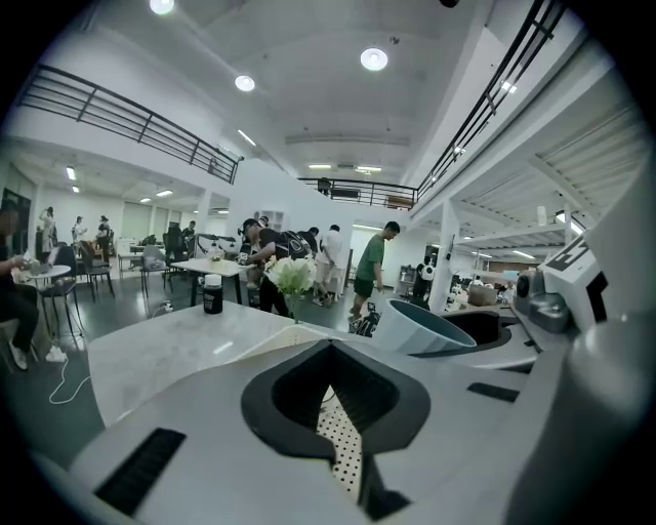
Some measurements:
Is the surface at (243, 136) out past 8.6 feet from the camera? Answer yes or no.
Yes
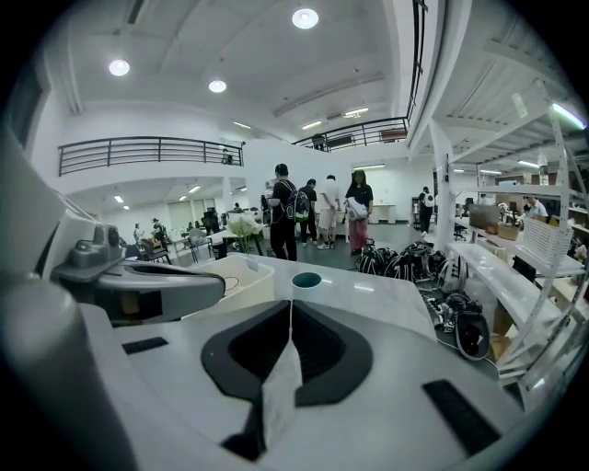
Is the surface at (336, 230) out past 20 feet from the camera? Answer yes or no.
No
